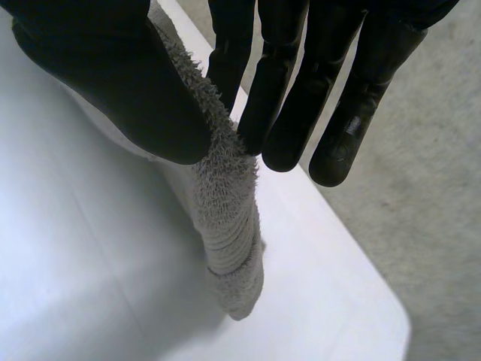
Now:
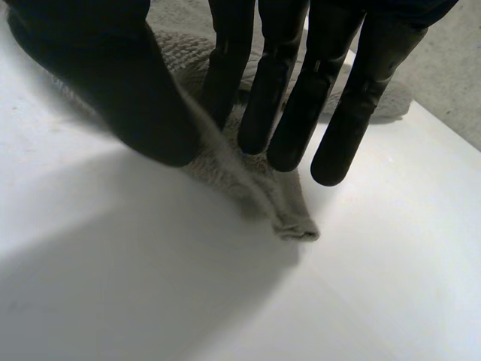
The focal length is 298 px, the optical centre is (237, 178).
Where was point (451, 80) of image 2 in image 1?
[352, 197]
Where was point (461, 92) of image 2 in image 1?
[357, 208]
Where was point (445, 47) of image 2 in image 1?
[351, 172]
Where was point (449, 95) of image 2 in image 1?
[350, 207]
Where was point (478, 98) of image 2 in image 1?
[367, 215]
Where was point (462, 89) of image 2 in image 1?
[359, 206]
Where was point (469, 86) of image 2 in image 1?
[363, 205]
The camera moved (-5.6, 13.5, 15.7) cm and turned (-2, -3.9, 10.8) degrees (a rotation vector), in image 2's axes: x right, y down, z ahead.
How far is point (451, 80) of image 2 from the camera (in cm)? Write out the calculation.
Match in image 1: (352, 197)
Lens distortion: small
With the camera's turn undone = (352, 197) rotated by (2, 3.9, -10.8) degrees = (376, 163)
Parallax in y = 163 - 80 = 83 px
Pixels from centre = 163 - 178 = -15 px
Depth = (focal length × move down - pixels from centre × move ahead) / parallax = (298 × 13.5 - (-15) × 15.7) / 83 = (4023 - (-235.5)) / 83 = 4258.5 / 83 = 51.3 cm
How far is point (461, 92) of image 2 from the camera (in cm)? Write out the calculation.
Match in image 1: (357, 208)
Lens distortion: small
With the camera's turn undone = (357, 208) rotated by (2, 3.9, -10.8) degrees = (384, 173)
Parallax in y = 173 - 92 = 81 px
Pixels from centre = 173 - 178 = -5 px
Depth = (focal length × move down - pixels from centre × move ahead) / parallax = (298 × 13.5 - (-5) × 15.7) / 81 = (4023 - (-78.5)) / 81 = 4101.5 / 81 = 50.6 cm
